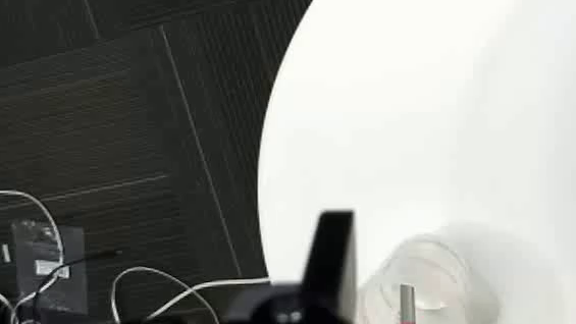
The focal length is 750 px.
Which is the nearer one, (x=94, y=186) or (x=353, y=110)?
(x=353, y=110)

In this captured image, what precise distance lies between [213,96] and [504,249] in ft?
2.965

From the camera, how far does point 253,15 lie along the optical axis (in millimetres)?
1346

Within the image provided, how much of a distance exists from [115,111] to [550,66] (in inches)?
42.86

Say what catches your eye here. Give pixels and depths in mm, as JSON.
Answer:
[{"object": "marker", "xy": [409, 322], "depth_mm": 602}]

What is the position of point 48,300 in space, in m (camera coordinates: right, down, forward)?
(-0.485, 0.285, 1.658)

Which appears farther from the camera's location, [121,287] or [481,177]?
[121,287]

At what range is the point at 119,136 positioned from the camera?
58.97 inches

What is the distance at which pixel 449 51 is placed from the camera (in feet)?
1.785

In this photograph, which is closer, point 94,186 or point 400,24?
point 400,24

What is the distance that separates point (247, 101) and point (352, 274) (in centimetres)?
125.0

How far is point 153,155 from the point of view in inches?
58.41

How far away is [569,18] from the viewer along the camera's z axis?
508 millimetres

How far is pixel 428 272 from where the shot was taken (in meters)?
0.599

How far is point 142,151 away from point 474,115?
102.5cm

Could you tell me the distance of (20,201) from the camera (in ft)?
5.290

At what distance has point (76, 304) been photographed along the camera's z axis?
1633 millimetres

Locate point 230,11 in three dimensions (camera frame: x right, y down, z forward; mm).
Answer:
(-97, -267, 1358)
